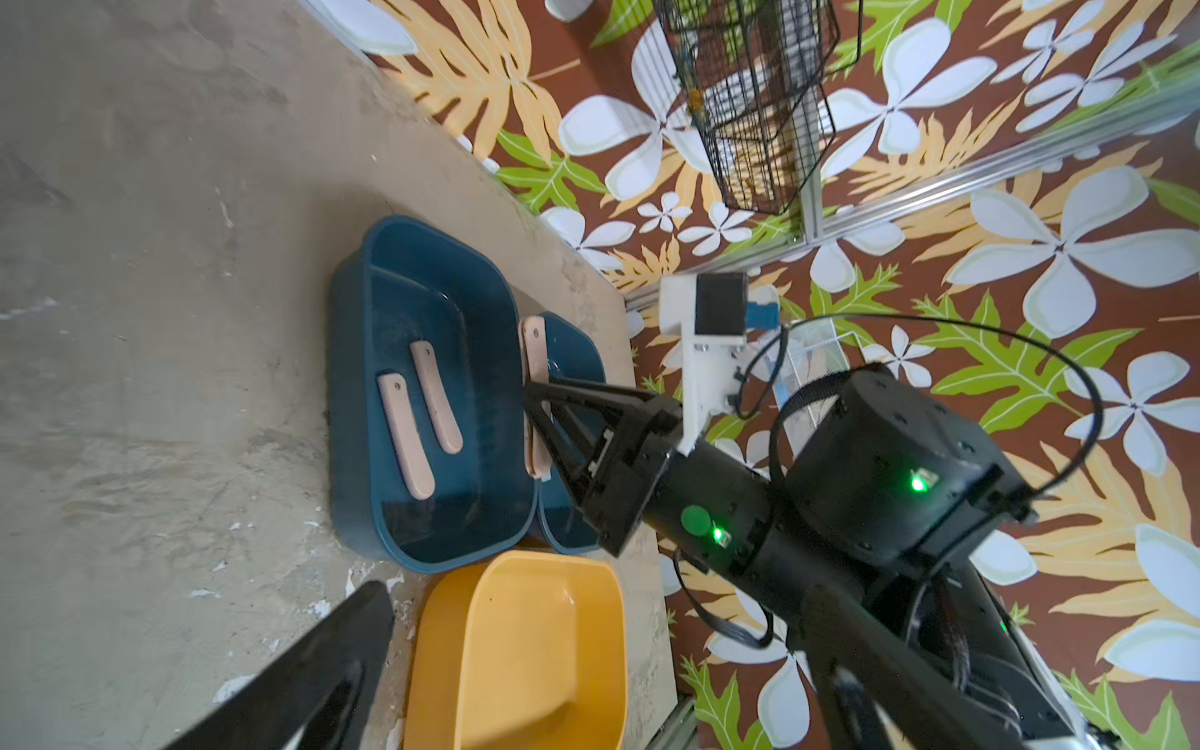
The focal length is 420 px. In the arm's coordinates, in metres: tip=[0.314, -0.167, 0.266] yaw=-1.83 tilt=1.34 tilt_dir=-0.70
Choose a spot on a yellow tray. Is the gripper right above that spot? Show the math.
Yellow tray: at (519, 667)
Spot straight below the gripper: (126, 644)
Offset right in the picture ≈ 0.291 m
Offset up in the picture ≈ -0.004 m
Picture right, in the arm's axes = (cos(yaw), sin(yaw)) = (cos(-1.83), sin(-1.83)) = (-0.256, -0.967)
Picture up, in the arm's axes = (-sin(yaw), cos(yaw)) = (0.967, -0.256)
Move = offset right × picture right + offset up × picture up = 0.291 × (-0.256, -0.967) + (-0.004) × (0.967, -0.256) = (-0.078, -0.280) m
New position = tip + move = (0.314, -0.167) + (-0.078, -0.280) = (0.236, -0.447) m
Length of the move = √((-0.078)² + (-0.280)²) = 0.291 m
Lined up (within 0.02 m)? 0.291 ≥ 0.02, so no
